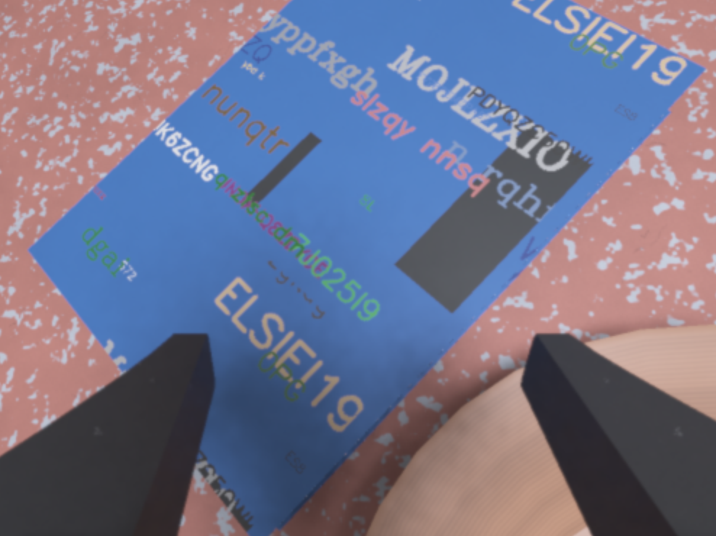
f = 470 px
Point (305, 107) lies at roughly 19.9 cm from the camera.
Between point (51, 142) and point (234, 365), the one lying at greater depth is point (51, 142).
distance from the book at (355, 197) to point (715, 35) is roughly 17.1 cm
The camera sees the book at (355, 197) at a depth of 18.3 cm.
